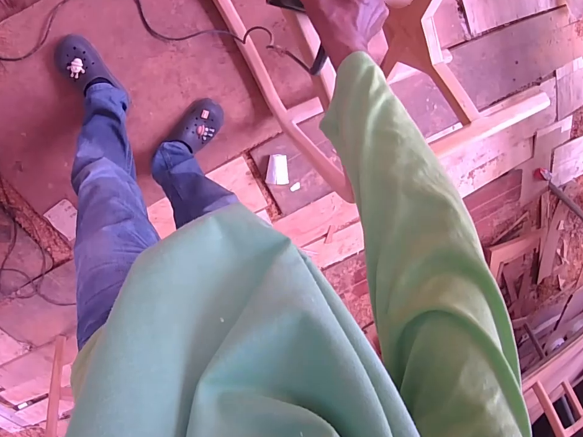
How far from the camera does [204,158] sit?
1234 mm

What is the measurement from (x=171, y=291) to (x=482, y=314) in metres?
0.206

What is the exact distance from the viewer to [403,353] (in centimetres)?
26.0

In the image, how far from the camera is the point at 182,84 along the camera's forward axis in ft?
3.555

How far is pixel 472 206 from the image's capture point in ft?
6.445

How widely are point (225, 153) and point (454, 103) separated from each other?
0.749 m

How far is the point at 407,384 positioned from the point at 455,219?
0.123 m

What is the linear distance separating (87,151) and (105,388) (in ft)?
2.372

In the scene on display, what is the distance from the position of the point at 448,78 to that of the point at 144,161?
0.944 meters

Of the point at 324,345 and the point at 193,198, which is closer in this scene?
the point at 324,345

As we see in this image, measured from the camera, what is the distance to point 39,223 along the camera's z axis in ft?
3.791

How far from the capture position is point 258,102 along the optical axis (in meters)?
1.214

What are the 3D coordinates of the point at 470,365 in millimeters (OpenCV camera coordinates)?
(120, 85, 213)

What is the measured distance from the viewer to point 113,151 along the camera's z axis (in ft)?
2.561

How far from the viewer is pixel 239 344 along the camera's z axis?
17.9 centimetres

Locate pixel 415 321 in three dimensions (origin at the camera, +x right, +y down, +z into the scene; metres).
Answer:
(0.090, 0.067, 0.251)

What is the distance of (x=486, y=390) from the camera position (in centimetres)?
20.3

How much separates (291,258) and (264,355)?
0.220 feet

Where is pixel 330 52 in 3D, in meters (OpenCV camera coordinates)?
(0.050, -0.174, 0.377)
